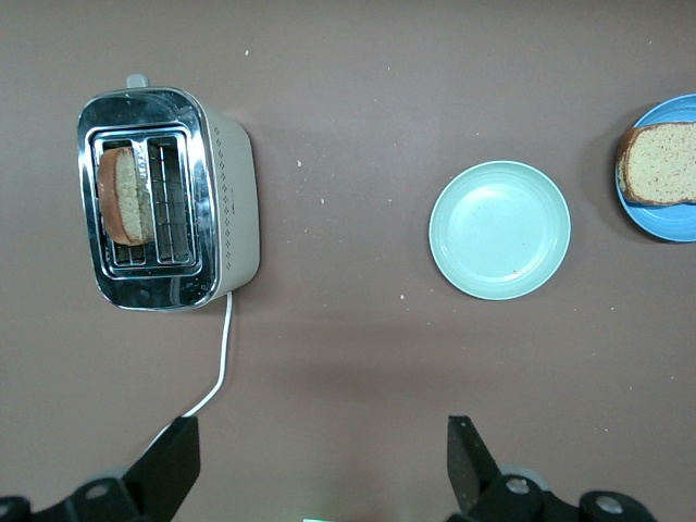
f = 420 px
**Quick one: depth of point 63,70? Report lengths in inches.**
I'd say 24.9in.

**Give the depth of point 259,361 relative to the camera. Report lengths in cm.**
66.9cm, roughly.

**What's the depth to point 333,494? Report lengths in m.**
Close to 0.689m.

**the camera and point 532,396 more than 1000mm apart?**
nope

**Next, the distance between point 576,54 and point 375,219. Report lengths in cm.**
It's about 36.1cm.

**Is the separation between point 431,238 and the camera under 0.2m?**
nope

